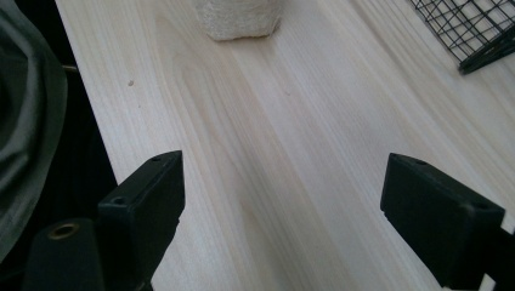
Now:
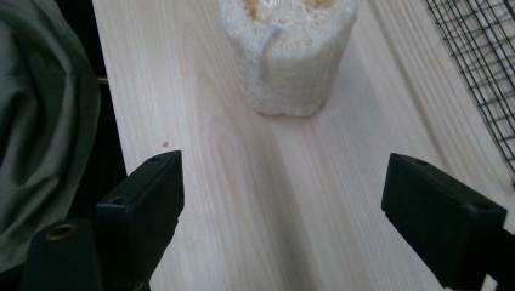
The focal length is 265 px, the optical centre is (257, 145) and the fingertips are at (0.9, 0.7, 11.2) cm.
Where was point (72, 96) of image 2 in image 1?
[36, 76]
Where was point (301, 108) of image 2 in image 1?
[255, 23]
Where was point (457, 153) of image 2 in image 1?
[405, 51]
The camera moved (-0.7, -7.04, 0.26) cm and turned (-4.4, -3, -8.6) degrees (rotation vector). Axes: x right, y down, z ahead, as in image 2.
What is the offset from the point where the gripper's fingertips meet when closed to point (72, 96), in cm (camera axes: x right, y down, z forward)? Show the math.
Match in image 1: (36, 76)
Lens distortion: small
With the camera's turn undone = (36, 76) rotated by (4.4, 3, 8.6) degrees = (67, 26)
Parallax in y = 26 − 96 = -70 px
Pixels from centre = 26 − 145 = -119 px
Depth = (focal length × move down − pixels from centre × move ahead) / parallax = (265 × (-7.04) − (-119) × 0.26) / (-70) = (-1865.6 − (-30.94)) / (-70) = -1834.66 / (-70) = 26.2 cm
Right of the camera = (x − centre x) × depth / focal length = (72 − 257) × 26.2 / 265 = -18.3 cm
Down from the camera = (y − centre y) × depth / focal length = (96 − 145) × 26.2 / 265 = -4.8 cm
From the fingertips = (right, down, depth) − fingertips = (-18.3, -4.8, 26.2) − (0.9, 0.7, 11.2) = (-19.2, -5.5, 15.0) cm
Would closing now pinch that exact spot? no
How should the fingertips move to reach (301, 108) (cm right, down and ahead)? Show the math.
Match in image 1: (255, 23)
Lens distortion: small
With the camera's turn undone = (255, 23) rotated by (4.4, 3, 8.6) degrees = (290, -1)
Parallax in y = -1 − 108 = -109 px
Pixels from centre = -1 − 145 = -146 px
Depth = (focal length × move down − pixels from centre × move ahead) / parallax = (265 × (-7.04) − (-146) × 0.26) / (-109) = (-1865.6 − (-37.96)) / (-109) = -1827.64 / (-109) = 16.8 cm
Right of the camera = (x − centre x) × depth / focal length = (301 − 257) × 16.8 / 265 = 2.8 cm
Down from the camera = (y − centre y) × depth / focal length = (108 − 145) × 16.8 / 265 = -2.3 cm
From the fingertips = (right, down, depth) − fingertips = (2.8, -2.3, 16.8) − (0.9, 0.7, 11.2) = (1.9, -3.0, 5.6) cm
Would closing now pinch that exact spot? no
